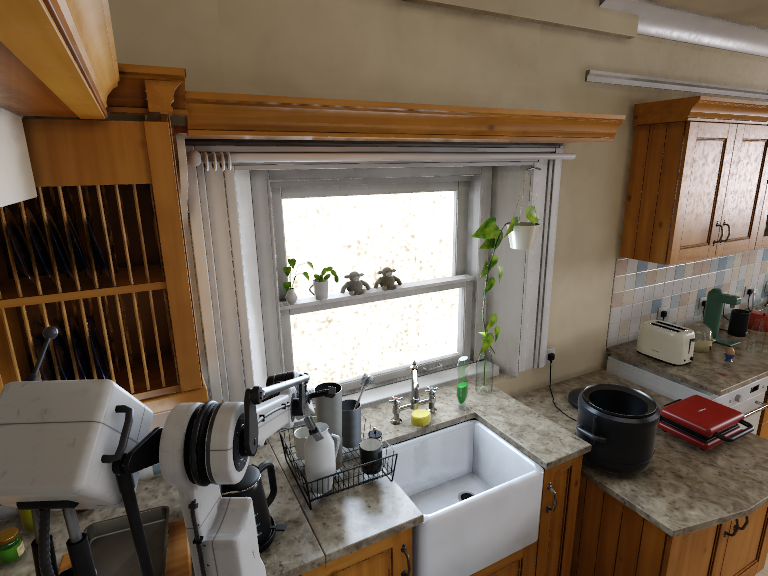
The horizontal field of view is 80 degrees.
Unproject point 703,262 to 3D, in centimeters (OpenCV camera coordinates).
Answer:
(219.0, -17.5, 315.7)

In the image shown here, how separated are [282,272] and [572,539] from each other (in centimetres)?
173.4

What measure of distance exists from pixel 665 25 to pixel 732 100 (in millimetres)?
528

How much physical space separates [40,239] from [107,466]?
1.03m

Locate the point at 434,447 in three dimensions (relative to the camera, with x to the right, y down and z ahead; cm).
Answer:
(22.3, 70.4, 203.3)

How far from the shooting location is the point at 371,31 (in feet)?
5.72

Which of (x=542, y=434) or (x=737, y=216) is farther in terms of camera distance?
(x=737, y=216)

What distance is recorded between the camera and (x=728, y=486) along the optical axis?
182.5cm

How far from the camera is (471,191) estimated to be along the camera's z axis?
242.5 cm

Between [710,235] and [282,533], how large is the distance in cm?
266.6

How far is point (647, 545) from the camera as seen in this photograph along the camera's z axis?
5.758ft

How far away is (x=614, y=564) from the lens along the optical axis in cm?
190.5

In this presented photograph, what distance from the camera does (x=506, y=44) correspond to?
203.6cm

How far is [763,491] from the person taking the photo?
1794 mm

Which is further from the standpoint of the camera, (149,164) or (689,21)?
(689,21)

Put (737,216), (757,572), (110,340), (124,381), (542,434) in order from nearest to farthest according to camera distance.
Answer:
(124,381) → (110,340) → (542,434) → (757,572) → (737,216)

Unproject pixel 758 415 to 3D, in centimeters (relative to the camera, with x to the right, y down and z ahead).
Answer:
(216.9, 73.9, 266.8)

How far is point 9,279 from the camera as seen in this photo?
4.499ft

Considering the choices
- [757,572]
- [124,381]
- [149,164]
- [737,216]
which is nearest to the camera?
[149,164]

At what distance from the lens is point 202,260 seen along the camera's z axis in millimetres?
1612

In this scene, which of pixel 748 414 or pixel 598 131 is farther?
pixel 748 414

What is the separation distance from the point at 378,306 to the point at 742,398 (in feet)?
7.68

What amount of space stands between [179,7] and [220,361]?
1.19 meters
